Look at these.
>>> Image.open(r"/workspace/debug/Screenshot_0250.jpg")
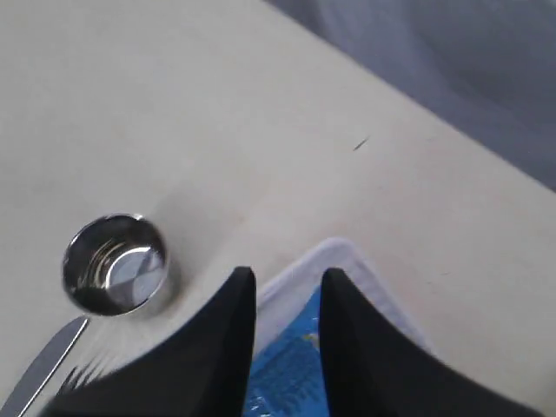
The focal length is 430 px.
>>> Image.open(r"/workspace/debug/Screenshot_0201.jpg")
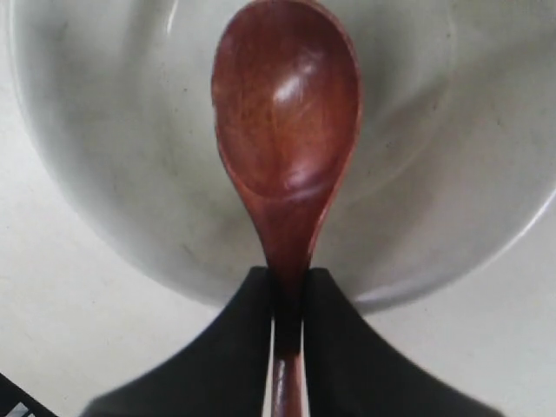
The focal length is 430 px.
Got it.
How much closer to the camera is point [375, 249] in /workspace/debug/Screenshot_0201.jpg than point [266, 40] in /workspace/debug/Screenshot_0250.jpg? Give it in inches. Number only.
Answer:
12
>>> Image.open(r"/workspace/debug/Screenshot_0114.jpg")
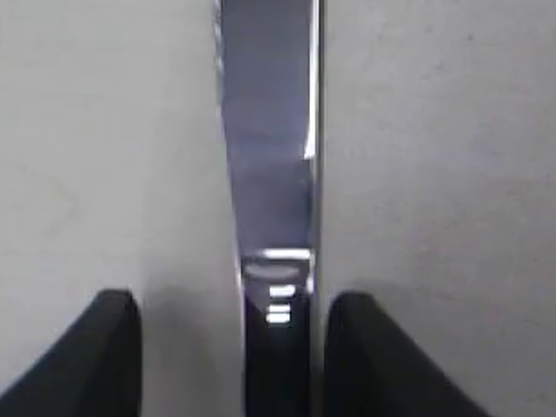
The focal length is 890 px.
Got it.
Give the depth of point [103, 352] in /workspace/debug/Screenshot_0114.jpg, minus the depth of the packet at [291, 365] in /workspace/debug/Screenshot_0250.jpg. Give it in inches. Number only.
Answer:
-9
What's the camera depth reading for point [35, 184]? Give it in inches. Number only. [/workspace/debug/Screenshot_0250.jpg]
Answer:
15
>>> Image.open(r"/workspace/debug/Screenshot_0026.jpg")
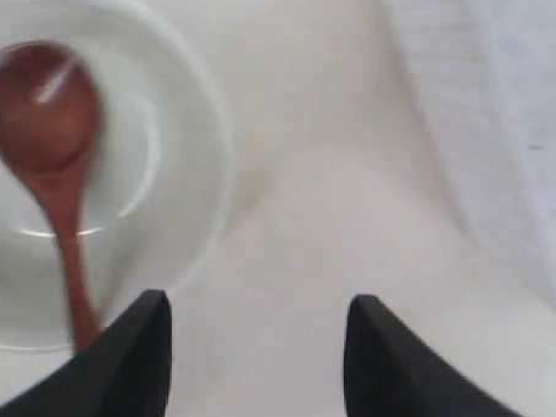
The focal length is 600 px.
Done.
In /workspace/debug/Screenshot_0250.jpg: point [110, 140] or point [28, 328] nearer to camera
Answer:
point [28, 328]
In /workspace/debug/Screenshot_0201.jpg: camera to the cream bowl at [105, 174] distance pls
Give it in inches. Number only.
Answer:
5
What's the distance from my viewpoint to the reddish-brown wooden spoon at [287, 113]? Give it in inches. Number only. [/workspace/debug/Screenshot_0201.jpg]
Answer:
4
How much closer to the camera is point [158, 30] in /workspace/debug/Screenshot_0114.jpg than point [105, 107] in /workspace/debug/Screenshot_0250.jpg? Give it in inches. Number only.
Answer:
10
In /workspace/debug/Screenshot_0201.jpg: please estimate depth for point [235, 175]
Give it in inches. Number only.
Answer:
4
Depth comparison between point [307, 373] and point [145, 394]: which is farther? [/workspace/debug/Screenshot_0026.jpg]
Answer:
point [307, 373]
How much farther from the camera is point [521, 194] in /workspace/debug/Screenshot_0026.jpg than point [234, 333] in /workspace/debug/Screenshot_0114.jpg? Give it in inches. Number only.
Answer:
2
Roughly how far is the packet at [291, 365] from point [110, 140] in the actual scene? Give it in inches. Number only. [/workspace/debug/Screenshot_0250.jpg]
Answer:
10
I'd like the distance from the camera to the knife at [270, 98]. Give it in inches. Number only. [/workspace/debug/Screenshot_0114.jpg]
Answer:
5
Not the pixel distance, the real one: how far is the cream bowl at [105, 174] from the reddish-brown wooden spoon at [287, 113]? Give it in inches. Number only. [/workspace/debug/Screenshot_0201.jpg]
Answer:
2
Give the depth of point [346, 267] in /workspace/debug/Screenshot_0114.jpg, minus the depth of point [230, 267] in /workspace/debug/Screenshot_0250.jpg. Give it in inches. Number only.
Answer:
-9
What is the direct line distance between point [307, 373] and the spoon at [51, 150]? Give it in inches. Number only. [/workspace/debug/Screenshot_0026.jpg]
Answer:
6
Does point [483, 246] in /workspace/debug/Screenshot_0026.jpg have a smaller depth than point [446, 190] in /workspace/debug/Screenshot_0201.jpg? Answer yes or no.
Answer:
No.
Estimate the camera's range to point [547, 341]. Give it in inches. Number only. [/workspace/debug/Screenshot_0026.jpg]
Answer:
12
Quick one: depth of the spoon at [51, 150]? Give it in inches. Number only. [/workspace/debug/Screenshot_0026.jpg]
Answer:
9
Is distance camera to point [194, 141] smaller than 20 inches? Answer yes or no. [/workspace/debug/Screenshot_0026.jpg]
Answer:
Yes.
